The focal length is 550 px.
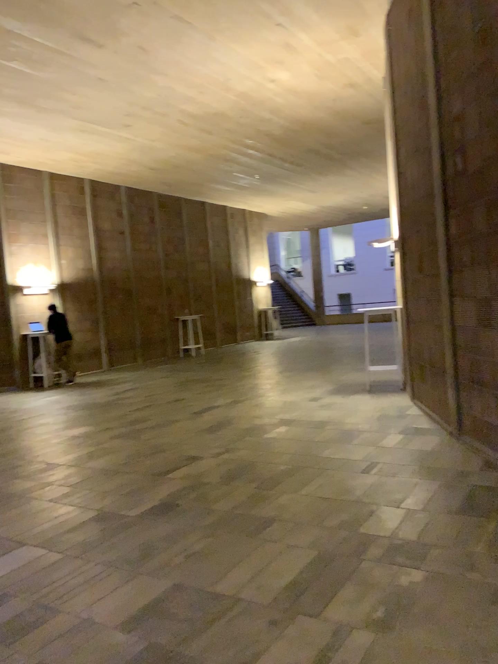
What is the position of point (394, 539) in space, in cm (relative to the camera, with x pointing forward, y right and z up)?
(315, 84, -123)

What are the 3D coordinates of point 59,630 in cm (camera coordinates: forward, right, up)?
(253, -86, -140)

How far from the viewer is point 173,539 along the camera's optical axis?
3.42 meters

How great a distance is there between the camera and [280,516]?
11.9 ft

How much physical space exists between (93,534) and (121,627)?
1.15m

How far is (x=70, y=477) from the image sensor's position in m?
4.81

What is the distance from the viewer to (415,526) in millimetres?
3301

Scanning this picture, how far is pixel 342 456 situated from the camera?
4816mm

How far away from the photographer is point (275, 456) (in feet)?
16.3

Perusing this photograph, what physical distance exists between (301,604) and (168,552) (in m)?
0.98

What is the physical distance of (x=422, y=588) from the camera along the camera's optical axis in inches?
103

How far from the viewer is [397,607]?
249 cm

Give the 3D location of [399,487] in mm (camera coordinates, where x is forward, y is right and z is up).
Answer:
(3967, 1087, -1169)

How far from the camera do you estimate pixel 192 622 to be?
2.51 meters
